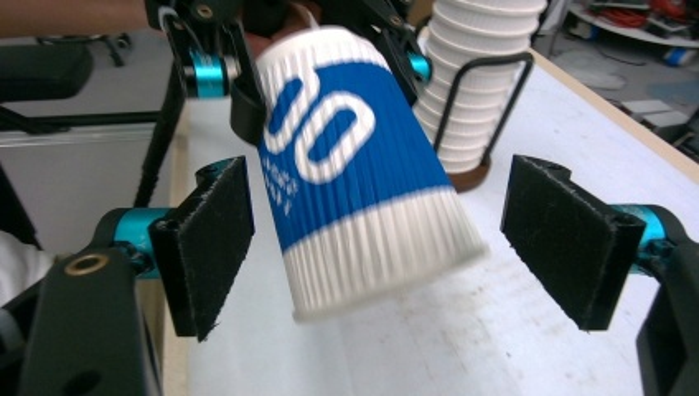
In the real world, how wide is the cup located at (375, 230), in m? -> 0.054 meters
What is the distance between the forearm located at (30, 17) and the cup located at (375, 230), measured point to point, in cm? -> 28.3 centimeters
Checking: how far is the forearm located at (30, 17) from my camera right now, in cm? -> 23.3 centimeters
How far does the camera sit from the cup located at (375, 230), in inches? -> 4.0 inches
